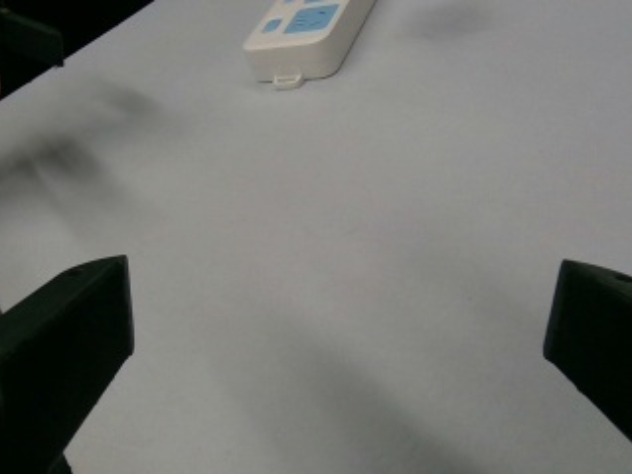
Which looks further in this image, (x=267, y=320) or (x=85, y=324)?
(x=267, y=320)

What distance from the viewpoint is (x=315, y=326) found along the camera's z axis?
18.6 centimetres

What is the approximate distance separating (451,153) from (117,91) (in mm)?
327

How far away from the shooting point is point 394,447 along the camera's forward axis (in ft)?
0.49

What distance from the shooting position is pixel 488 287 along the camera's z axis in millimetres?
175

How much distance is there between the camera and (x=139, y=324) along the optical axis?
0.707ft

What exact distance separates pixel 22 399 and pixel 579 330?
0.10 metres

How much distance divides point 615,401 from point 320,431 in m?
0.10

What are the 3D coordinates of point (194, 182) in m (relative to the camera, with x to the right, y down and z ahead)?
(-0.079, -0.035, 0.275)

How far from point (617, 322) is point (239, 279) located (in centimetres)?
16.5

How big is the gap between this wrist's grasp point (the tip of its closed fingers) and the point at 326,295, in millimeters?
84

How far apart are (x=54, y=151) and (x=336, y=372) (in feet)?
1.09

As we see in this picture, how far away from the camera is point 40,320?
66mm

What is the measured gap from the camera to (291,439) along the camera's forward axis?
0.16 m

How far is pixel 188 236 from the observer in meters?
0.25

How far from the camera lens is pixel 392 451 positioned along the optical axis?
14.9 centimetres

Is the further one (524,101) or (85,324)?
(524,101)

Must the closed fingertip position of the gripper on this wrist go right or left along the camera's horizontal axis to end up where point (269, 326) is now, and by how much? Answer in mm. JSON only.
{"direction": "left", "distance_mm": 24}

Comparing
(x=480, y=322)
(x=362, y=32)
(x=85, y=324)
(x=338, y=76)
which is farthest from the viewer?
(x=362, y=32)

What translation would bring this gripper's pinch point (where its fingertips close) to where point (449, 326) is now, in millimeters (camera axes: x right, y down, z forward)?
(49, 29, 57)

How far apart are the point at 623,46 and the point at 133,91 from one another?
0.37m

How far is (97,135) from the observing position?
357 mm

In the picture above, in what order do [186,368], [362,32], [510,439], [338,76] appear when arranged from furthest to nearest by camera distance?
[362,32] > [338,76] > [186,368] > [510,439]

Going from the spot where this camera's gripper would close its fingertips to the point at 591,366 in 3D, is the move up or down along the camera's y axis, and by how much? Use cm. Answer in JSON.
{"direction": "down", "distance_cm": 1.8}

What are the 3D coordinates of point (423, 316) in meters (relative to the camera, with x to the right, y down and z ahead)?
(0.043, 0.032, 0.175)

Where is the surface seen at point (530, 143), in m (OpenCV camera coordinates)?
(0.104, -0.046, 0.214)

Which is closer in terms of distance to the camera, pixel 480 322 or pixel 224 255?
pixel 480 322
